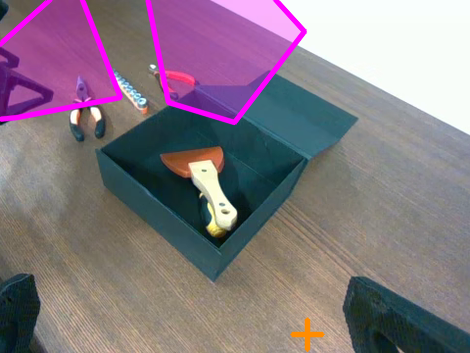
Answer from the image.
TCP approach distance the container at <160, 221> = 9.9 inches
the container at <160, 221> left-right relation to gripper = left
